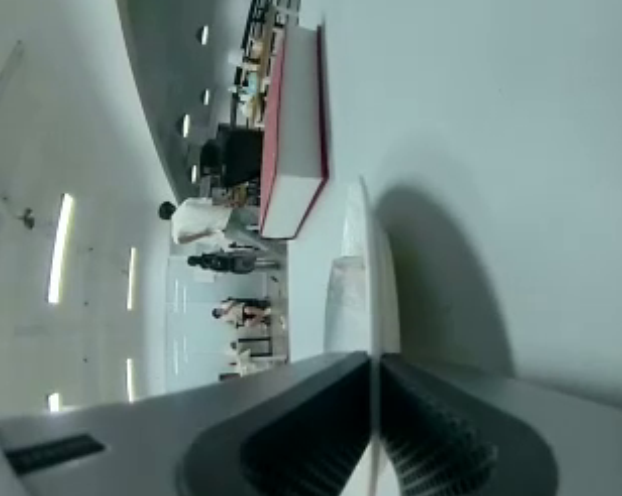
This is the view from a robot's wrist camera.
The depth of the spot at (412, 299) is 6 inches.
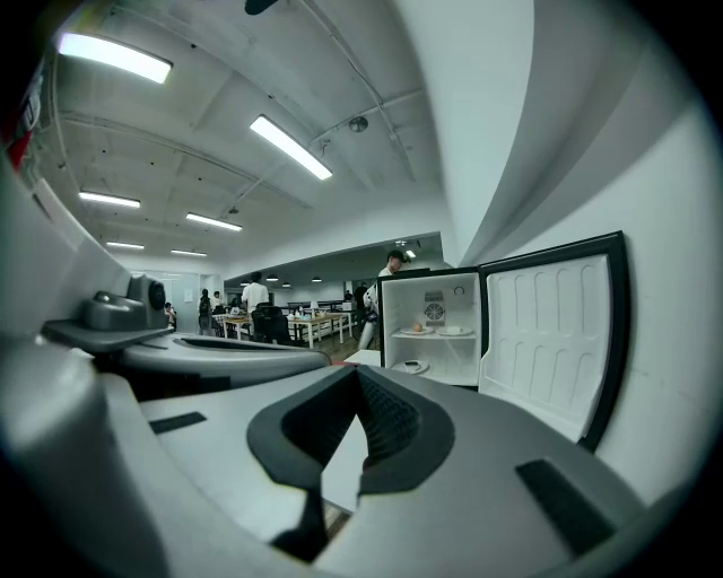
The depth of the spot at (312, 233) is 148 inches.
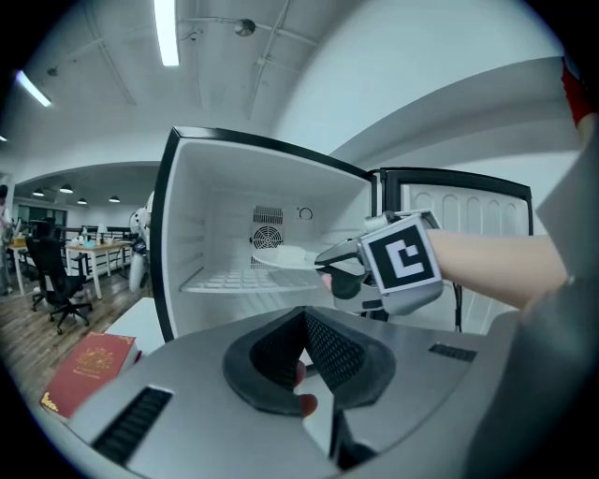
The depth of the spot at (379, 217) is 6 inches.
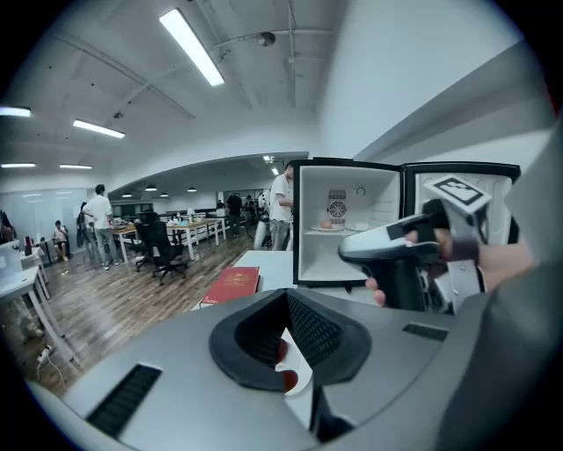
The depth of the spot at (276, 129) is 91 inches.
